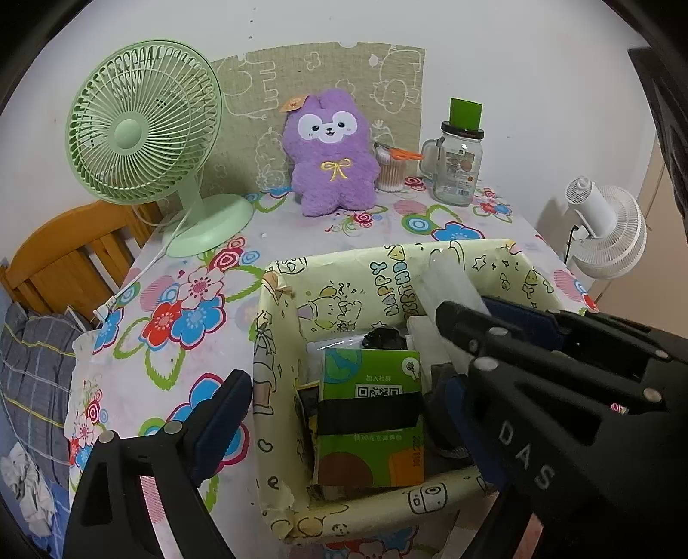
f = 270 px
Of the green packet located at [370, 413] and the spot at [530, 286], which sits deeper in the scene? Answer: The spot at [530, 286].
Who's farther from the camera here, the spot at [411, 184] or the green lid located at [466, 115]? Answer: The spot at [411, 184].
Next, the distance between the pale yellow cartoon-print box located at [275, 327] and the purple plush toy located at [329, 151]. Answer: ~30 cm.
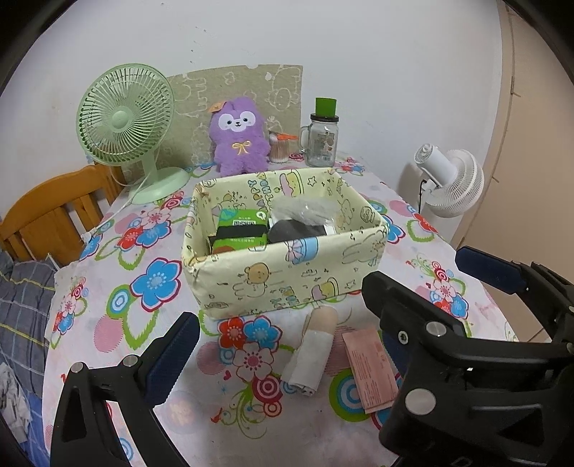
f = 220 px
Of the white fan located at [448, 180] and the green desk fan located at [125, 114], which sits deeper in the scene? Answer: The white fan.
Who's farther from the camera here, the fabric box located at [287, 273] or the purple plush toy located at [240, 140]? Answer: The purple plush toy.
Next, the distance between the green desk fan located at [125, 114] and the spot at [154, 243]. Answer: ~25 cm.
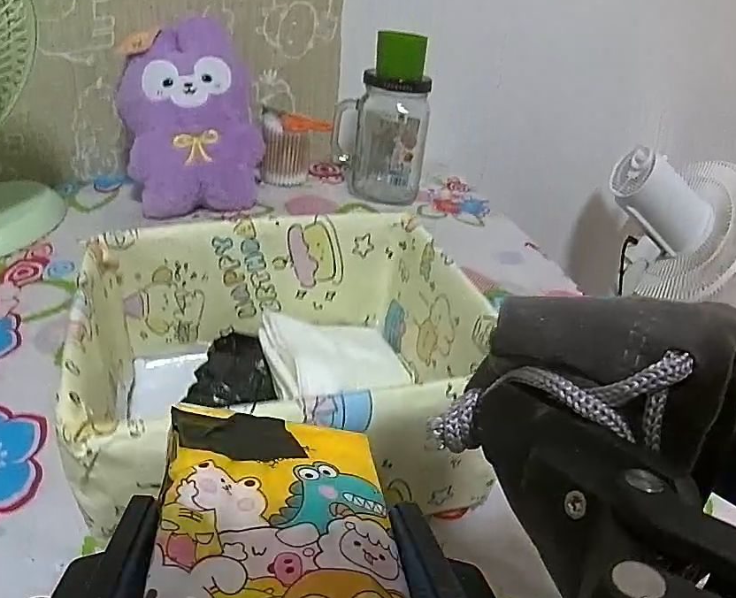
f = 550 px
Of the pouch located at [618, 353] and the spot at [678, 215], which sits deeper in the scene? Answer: The spot at [678, 215].
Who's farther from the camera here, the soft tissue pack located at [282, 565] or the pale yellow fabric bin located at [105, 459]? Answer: The pale yellow fabric bin.
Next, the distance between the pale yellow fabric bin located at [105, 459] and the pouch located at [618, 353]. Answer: ~16 cm.
